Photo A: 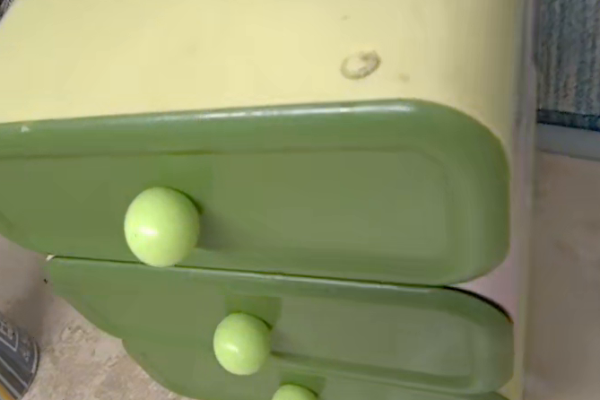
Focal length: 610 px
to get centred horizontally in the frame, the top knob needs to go right.
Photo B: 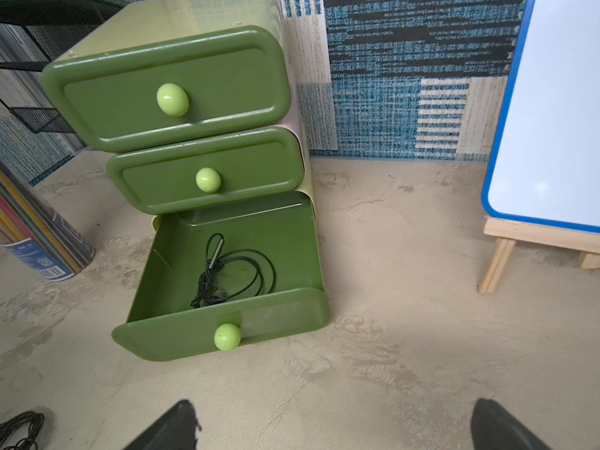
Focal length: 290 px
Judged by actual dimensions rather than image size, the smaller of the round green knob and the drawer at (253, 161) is the round green knob.
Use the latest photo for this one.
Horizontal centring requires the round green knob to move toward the right.
